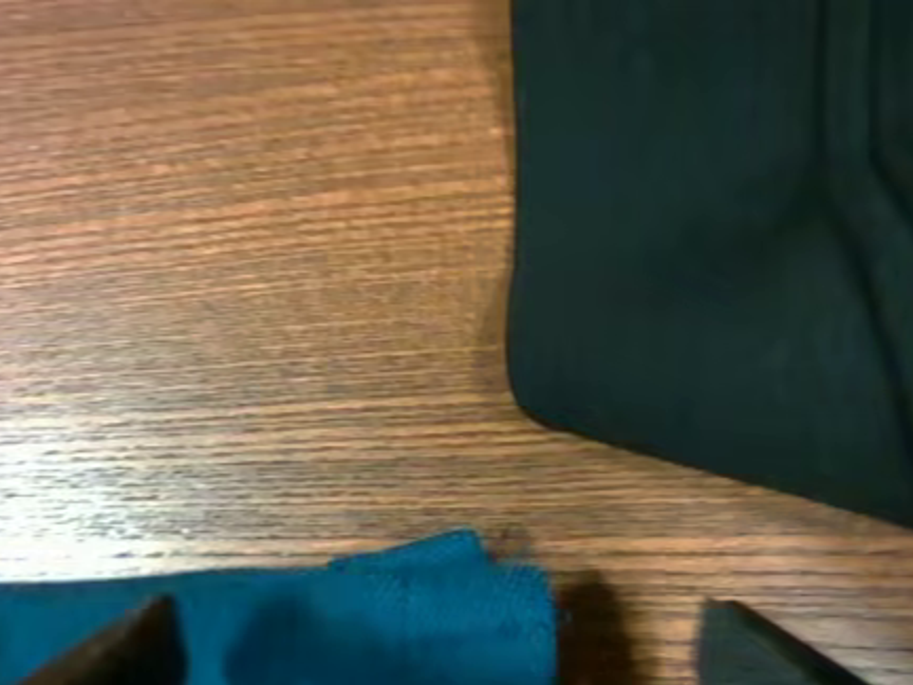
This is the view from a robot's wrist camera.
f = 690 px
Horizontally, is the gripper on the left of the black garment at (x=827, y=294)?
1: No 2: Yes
2: Yes
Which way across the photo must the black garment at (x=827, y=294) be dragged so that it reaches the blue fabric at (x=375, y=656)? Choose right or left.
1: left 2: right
1: left
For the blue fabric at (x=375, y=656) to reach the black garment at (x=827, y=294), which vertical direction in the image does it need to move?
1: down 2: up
2: up
